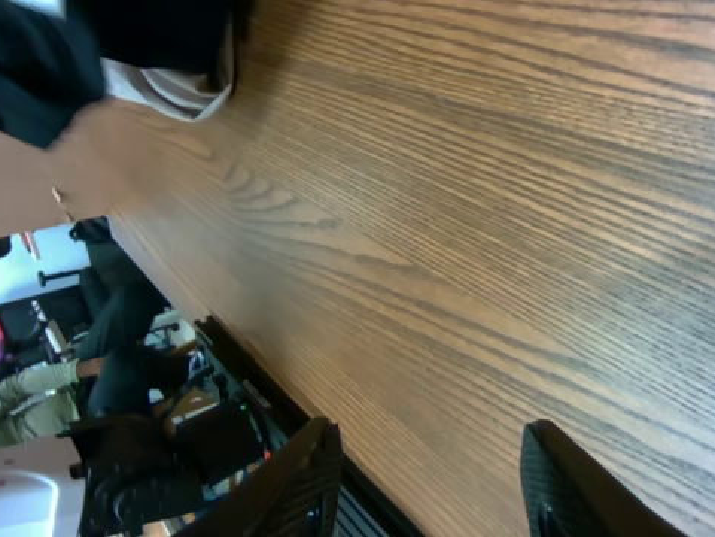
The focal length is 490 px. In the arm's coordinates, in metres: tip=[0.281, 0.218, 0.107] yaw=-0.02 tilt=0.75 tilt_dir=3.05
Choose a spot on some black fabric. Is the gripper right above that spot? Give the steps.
Black fabric: at (32, 79)
Going straight down, the gripper lands at: (654, 274)
Gap right in the picture ≈ -0.304 m
Gap up in the picture ≈ 0.064 m
Picture right, in the arm's axes = (cos(yaw), sin(yaw)) = (cos(-0.02), sin(-0.02)) = (1.000, -0.020)
Picture up, in the arm's axes = (-sin(yaw), cos(yaw)) = (0.020, 1.000)
Move = gap right · picture right + gap up · picture up = -0.304 · (1.000, -0.020) + 0.064 · (0.020, 1.000) = (-0.303, 0.070) m
Target = tip + move = (0.281, 0.218) + (-0.303, 0.070) = (-0.022, 0.288) m
Length of the move = √((-0.303)² + 0.070²) = 0.311 m
Lined up (within 0.02 m)? 0.311 ≥ 0.02, so no
